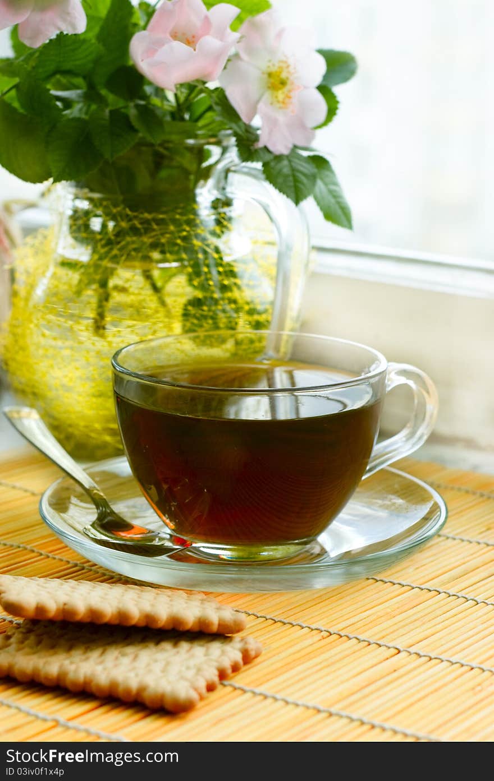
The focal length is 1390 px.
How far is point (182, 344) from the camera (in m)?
0.54
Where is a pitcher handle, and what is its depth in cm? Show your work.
Pixel: (286, 241)
Opposite edges: (259, 168), (297, 326)
Size in the image = √((297 − 259)² + (326 − 168)²) = 163 px
Real size ≈ 7.0 cm
Distance from the camera = focal length × real size ÷ size in the image = 1390 × 7.0 ÷ 163 = 59.7 cm
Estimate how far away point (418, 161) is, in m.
0.76
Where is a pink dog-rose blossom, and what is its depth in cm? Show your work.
Pixel: (276, 83)
Opposite edges: (259, 15), (288, 151)
Size in the image = √((288 − 259)² + (151 − 15)²) = 139 px
Real size ≈ 5.6 cm
Distance from the camera = focal length × real size ÷ size in the image = 1390 × 5.6 ÷ 139 = 56.0 cm
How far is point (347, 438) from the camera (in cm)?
49.2
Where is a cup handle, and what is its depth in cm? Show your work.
Pixel: (416, 420)
Opposite edges: (367, 476), (421, 371)
Size in the image = √((421 − 367)² + (476 − 371)²) = 118 px
Real size ≈ 4.6 cm
Distance from the camera = focal length × real size ÷ size in the image = 1390 × 4.6 ÷ 118 = 54.2 cm
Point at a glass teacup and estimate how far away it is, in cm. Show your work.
Pixel: (257, 433)
Opposite edges: (123, 443), (433, 419)
Size in the image = √((433 − 123)² + (443 − 419)²) = 311 px
Real size ≈ 11.0 cm
Distance from the camera = focal length × real size ÷ size in the image = 1390 × 11.0 ÷ 311 = 49.2 cm
